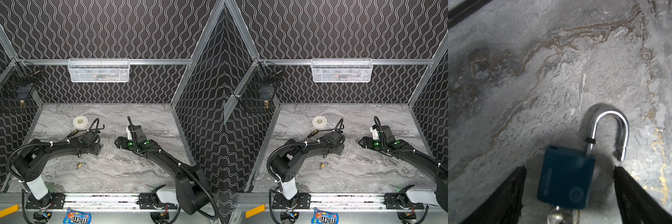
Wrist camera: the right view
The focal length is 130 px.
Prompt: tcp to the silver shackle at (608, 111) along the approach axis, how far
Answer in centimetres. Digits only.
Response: 2.5

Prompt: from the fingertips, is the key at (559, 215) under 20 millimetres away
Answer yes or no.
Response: No

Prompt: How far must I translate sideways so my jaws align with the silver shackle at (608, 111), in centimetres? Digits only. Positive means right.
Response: 3.2

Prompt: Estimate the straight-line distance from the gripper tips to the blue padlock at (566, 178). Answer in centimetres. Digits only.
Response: 0.8

